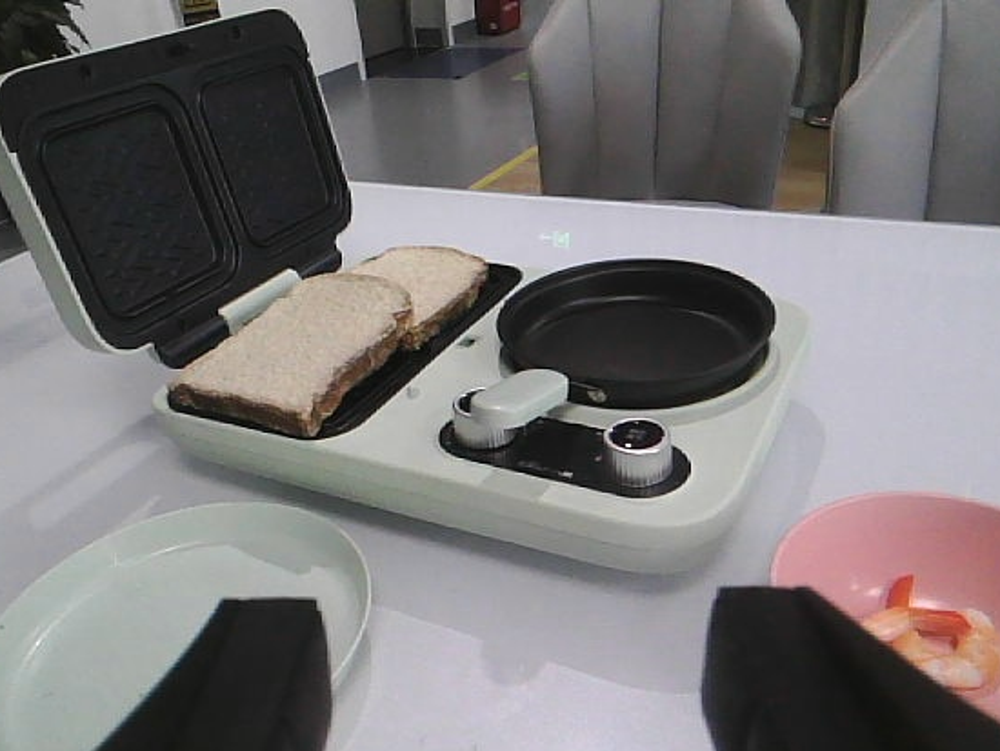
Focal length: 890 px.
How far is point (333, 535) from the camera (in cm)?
47.0
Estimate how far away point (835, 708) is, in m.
0.090
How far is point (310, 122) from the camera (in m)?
0.664
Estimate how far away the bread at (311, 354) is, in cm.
55.3
